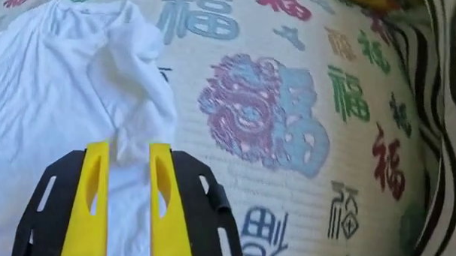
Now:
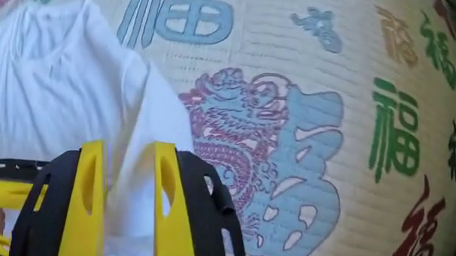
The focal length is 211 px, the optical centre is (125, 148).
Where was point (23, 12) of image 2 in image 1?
[56, 4]
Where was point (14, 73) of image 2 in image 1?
[48, 48]
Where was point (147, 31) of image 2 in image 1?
[180, 28]
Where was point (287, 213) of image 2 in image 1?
[298, 138]
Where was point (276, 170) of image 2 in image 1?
[283, 110]
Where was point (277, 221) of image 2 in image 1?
[293, 143]
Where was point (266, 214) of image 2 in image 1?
[286, 137]
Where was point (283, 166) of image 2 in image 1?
[286, 108]
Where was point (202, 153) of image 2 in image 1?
[235, 99]
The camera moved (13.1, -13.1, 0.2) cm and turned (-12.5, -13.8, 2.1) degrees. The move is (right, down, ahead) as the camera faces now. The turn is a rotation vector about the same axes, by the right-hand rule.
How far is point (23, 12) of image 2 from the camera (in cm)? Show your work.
In image 1: (56, 4)
Lens distortion: too large to triangulate
Depth ≈ 36.4 cm
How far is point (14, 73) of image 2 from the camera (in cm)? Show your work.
In image 1: (48, 48)
Lens distortion: too large to triangulate
Depth ≈ 34.9 cm
